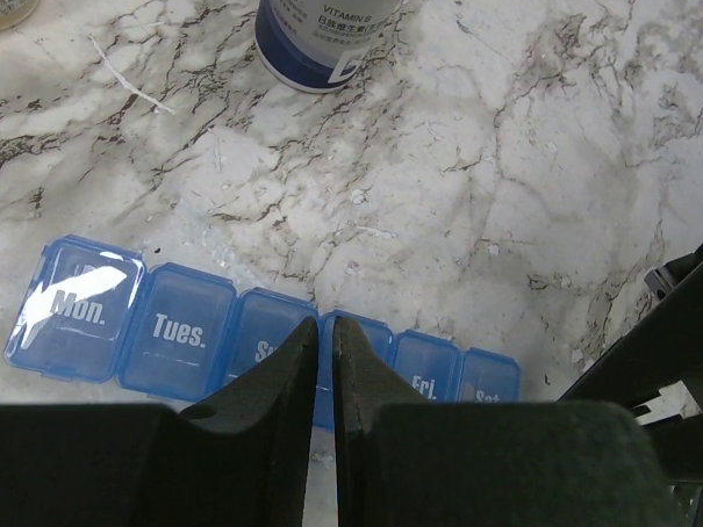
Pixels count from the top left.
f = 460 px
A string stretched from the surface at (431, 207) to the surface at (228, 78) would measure 0.11 meters.
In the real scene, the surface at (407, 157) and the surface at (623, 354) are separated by 0.13 meters, point to point.
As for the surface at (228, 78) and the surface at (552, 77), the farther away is the surface at (552, 77).
